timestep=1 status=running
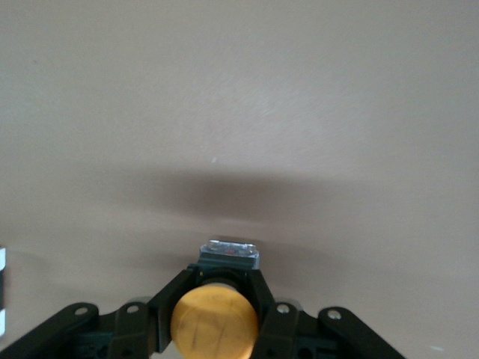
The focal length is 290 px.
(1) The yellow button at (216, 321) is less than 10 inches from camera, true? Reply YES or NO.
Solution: YES
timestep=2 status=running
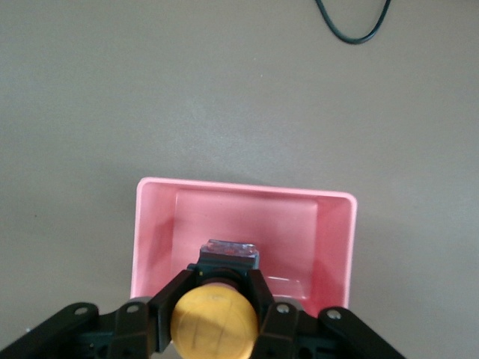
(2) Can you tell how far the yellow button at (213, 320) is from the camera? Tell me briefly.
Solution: Estimated at 4.6 inches.
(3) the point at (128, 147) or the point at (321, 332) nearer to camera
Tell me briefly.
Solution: The point at (321, 332).
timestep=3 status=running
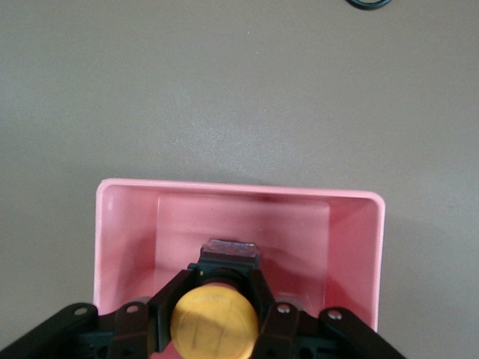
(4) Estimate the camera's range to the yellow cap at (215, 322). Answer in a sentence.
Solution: The camera is 4.7 inches from the yellow cap at (215, 322).
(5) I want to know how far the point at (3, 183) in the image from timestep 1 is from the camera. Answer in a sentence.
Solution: It's about 8.8 inches away.
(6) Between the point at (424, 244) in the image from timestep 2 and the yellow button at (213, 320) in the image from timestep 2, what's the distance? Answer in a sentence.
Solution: It comes to 8.6 inches.
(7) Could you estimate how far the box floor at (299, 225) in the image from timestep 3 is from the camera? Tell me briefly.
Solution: 8.1 inches or so.
